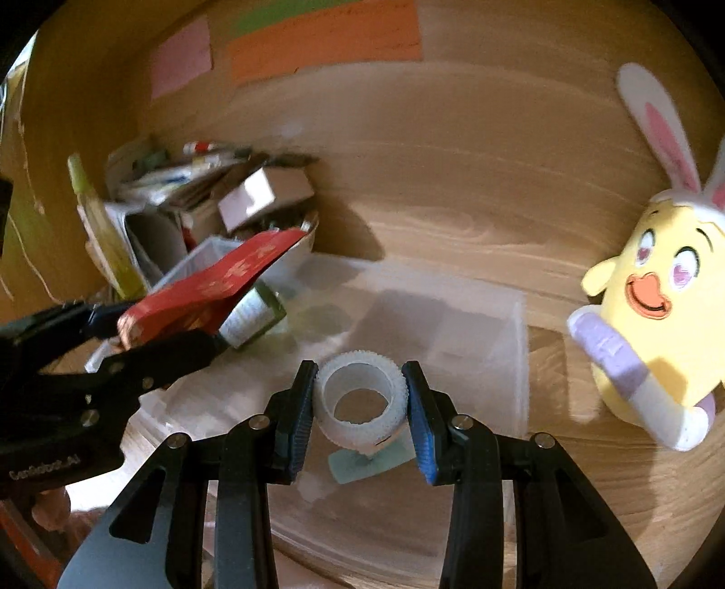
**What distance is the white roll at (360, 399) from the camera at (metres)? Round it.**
In camera coordinates, the white roll at (360, 399) has a depth of 0.19 m.

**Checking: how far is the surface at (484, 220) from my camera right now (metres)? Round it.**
The distance between the lens and the surface at (484, 220) is 0.24 m.

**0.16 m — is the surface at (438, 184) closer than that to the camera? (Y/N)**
N

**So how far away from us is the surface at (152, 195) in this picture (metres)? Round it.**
As far as I can tell, the surface at (152, 195) is 0.20 m from the camera.

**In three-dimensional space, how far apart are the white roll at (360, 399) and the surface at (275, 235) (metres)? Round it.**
The real-world distance between the white roll at (360, 399) and the surface at (275, 235) is approximately 0.13 m.

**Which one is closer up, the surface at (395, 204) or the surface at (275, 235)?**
Measured from the camera, the closer of the surface at (395, 204) and the surface at (275, 235) is the surface at (275, 235).

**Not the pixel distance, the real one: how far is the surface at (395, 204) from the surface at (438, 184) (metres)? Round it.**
The Euclidean distance from the surface at (395, 204) to the surface at (438, 184) measures 0.05 m.

